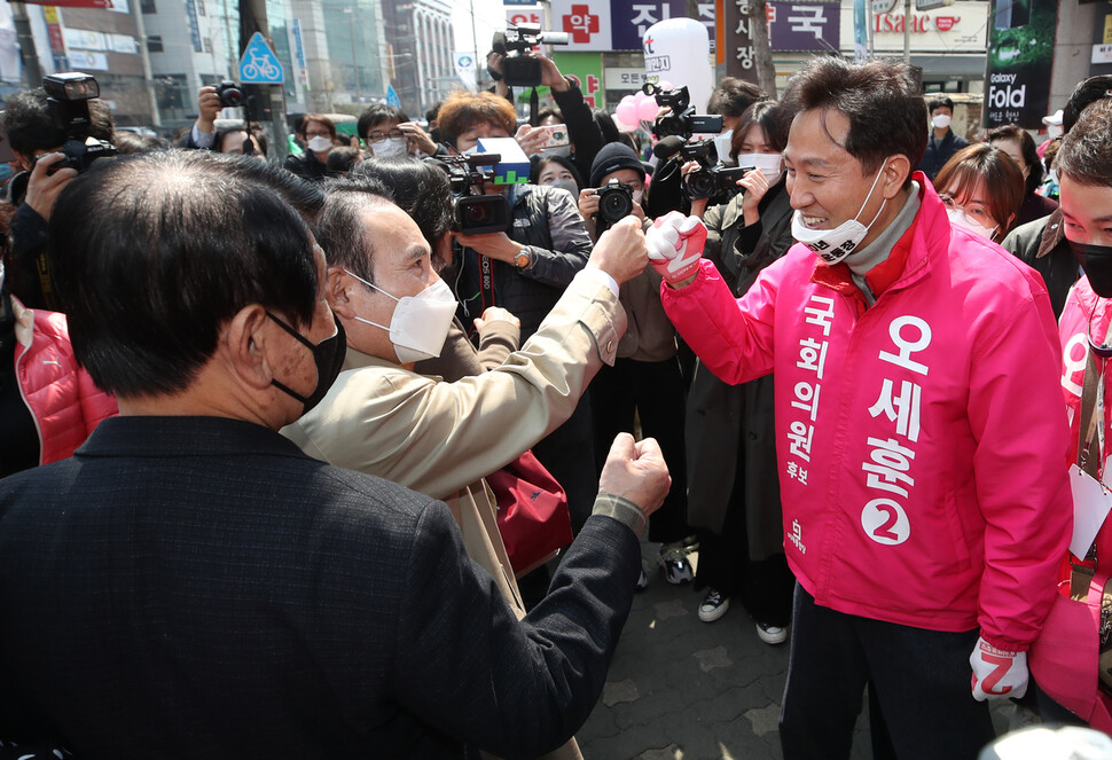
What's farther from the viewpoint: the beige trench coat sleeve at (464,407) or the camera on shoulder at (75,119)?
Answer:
the camera on shoulder
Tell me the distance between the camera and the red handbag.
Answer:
158 centimetres
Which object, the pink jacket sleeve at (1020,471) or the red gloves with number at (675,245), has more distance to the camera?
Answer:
the red gloves with number
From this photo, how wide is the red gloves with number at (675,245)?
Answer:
9 centimetres
